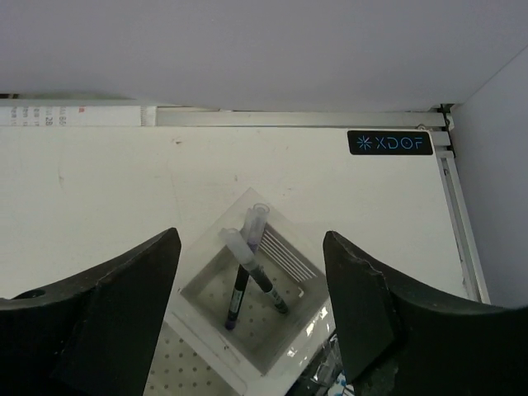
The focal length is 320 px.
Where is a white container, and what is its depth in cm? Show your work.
Location: (242, 350)
Opposite edges: (199, 240), (312, 353)
Span in pixels = √((312 - 199)² + (353 - 240)²) = 160 px
Physical span ≈ 10.3 cm
Distance = focal length · physical span / span in pixels = 320 · 10.3 / 160 = 20.6 cm
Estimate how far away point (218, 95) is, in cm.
40.2
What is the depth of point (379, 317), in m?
0.083
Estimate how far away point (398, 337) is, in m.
0.071
